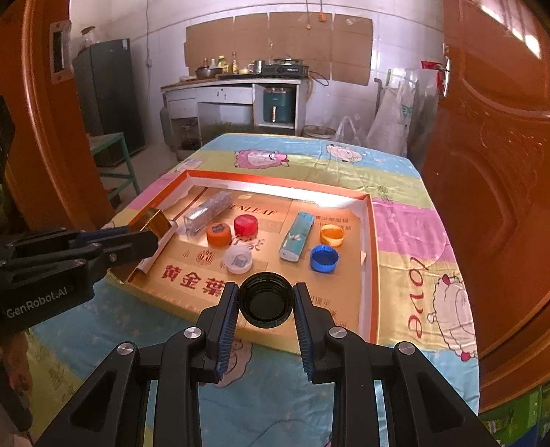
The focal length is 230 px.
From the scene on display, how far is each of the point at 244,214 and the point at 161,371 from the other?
24.6 centimetres

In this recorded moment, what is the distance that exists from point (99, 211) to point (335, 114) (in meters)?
1.984

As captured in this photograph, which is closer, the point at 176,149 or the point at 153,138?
the point at 176,149

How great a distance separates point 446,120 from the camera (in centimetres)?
63.9

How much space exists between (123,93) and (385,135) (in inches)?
103.83

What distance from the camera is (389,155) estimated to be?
21.05 inches

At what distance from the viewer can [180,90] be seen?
5.130ft

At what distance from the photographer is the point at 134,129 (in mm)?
2209

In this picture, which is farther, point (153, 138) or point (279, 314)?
point (153, 138)

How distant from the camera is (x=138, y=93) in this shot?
2137mm

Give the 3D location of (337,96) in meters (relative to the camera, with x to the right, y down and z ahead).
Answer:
(0.550, -1.111, 1.724)

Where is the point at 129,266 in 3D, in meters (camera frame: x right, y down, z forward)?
(-0.101, 0.030, 0.134)

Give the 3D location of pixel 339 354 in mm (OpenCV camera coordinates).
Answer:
(24, 47, 70)

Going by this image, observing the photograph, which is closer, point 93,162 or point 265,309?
point 265,309

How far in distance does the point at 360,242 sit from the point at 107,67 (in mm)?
2771

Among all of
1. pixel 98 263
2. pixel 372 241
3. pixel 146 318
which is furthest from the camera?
pixel 372 241

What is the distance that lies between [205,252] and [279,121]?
1624 mm

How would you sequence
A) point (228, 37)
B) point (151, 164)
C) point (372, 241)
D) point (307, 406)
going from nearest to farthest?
1. point (307, 406)
2. point (372, 241)
3. point (228, 37)
4. point (151, 164)

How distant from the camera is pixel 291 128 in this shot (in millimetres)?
1636

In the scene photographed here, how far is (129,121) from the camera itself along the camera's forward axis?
2.087m

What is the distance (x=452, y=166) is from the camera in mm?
620

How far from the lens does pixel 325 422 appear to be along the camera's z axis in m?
0.123

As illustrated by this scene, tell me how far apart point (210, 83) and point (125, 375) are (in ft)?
6.045
